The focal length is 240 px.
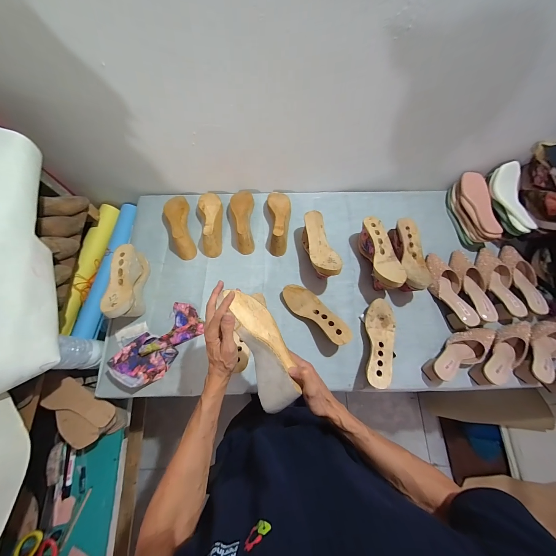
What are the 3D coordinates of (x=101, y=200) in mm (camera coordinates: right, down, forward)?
(-715, -315, 977)

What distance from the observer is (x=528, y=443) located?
1.207 m

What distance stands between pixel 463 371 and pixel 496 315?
19.9 cm

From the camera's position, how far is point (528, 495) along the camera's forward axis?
1149mm

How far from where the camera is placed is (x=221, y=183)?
3.038ft

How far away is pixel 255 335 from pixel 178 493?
250mm

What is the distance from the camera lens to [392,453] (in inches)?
15.73

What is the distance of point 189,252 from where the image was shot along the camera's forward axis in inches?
31.62

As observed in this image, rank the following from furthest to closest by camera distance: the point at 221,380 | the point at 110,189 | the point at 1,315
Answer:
the point at 110,189 → the point at 1,315 → the point at 221,380

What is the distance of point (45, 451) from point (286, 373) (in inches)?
34.23

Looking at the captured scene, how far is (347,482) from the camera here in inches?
11.76

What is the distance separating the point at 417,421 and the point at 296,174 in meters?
1.489

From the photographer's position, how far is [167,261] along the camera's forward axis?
0.830m

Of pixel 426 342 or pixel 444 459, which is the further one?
pixel 444 459

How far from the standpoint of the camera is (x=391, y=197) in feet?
3.198

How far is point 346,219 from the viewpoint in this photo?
0.887 metres

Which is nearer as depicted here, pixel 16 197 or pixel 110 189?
pixel 16 197

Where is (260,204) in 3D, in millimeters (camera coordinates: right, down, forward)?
(-66, -278, 916)

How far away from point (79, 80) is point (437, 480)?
3.572ft

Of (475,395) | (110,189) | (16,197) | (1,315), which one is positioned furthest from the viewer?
(475,395)

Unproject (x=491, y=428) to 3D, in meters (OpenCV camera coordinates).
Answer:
(1.114, 0.784, 1.259)

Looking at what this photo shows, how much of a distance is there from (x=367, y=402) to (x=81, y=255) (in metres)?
1.593

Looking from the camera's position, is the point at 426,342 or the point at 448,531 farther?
the point at 426,342
